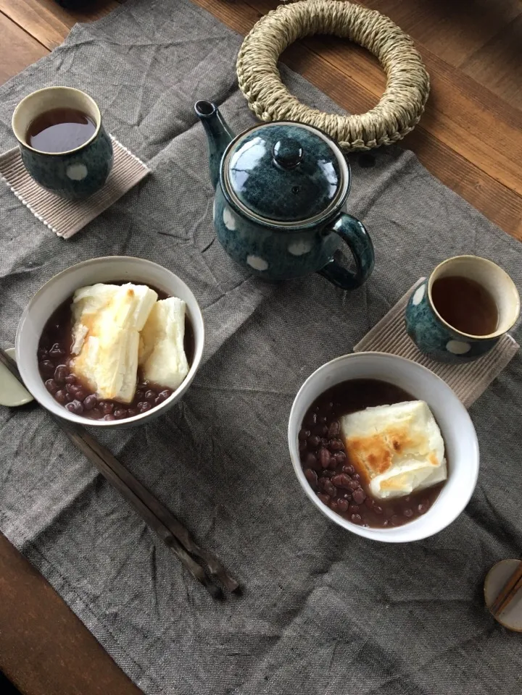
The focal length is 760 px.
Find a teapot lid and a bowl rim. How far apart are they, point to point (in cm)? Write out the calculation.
Teapot lid: pixel (285, 175), depth ≈ 51.4 cm
Bowl rim: pixel (370, 530), depth ≈ 48.8 cm
Difference in the image plane ≈ 23.9 cm
Depth difference = 51.4 - 48.8 = 2.6 cm
Straight-line distance = sqrt(difference in the image plane^2 + depth difference^2) = sqrt(23.9^2 + 2.6^2) = 24.0 cm
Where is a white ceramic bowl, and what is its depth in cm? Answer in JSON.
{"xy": [442, 415], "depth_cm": 52.1}
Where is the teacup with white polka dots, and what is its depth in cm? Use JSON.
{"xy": [69, 162], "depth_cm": 59.1}
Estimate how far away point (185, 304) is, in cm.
54.0
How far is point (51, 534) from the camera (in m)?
0.53
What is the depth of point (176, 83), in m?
0.72
